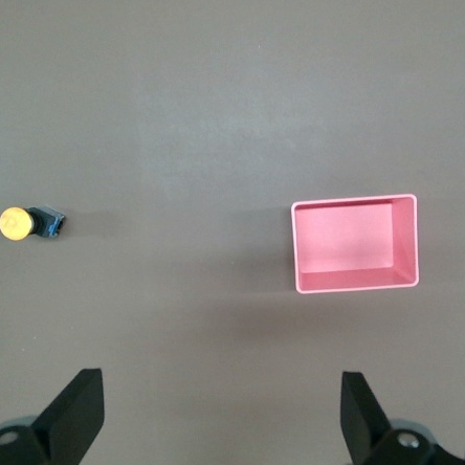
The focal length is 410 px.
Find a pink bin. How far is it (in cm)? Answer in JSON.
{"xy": [356, 243], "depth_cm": 54.0}
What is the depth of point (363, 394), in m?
0.128
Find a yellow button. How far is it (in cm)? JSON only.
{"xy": [16, 222], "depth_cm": 47.6}
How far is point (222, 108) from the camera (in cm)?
52.9
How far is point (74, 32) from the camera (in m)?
0.525
